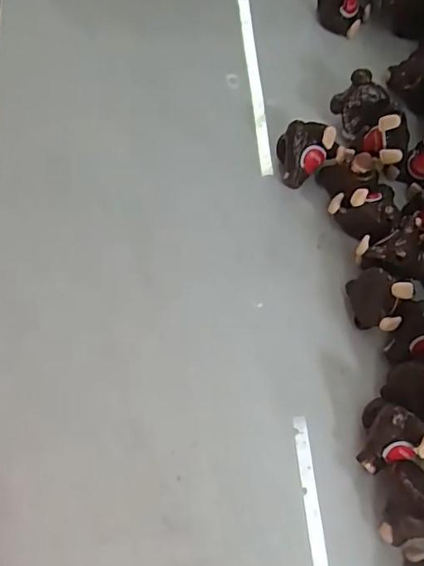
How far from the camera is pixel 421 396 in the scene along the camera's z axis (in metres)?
0.16

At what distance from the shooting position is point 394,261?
6.89 inches

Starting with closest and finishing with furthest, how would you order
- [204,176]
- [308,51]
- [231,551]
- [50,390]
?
[231,551], [50,390], [204,176], [308,51]

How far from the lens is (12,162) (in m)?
0.23

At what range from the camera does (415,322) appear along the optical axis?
0.563 feet

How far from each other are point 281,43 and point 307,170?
79mm

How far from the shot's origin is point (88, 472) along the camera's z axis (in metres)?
0.17

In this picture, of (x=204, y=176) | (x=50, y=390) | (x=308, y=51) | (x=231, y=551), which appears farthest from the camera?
(x=308, y=51)

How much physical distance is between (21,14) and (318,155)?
0.17 m

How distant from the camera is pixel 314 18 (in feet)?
0.79

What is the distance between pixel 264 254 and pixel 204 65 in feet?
0.31

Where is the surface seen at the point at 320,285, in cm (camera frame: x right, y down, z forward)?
(4.1, 0.1, 19.6)

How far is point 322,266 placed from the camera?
0.653 feet

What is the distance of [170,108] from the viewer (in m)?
0.23

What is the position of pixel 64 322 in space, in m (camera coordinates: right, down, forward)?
(-0.054, 0.015, 0.196)

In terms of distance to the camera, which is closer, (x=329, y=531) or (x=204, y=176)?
(x=329, y=531)

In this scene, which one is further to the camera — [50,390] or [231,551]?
[50,390]

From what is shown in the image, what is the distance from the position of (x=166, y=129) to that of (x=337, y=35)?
0.287 ft

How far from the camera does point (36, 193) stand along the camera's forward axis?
222 millimetres

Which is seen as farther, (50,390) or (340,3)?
(340,3)

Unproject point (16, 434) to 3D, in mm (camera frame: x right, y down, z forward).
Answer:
(-67, 52, 182)

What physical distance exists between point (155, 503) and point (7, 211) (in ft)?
0.41
